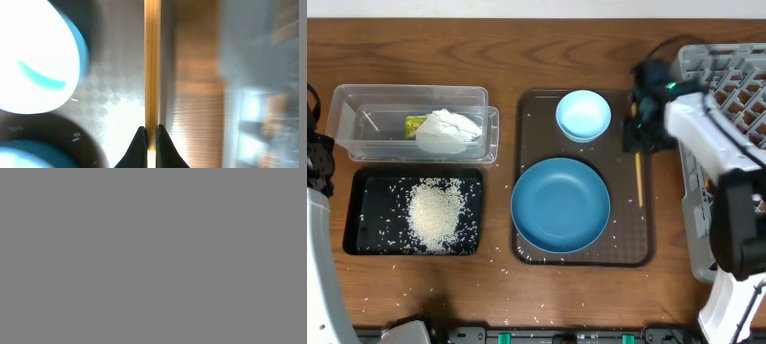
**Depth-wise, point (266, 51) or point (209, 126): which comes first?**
Point (266, 51).

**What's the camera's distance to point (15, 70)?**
Approximately 7.5 inches.

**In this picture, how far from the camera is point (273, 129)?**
It's roughly 7.2 inches from the lens.

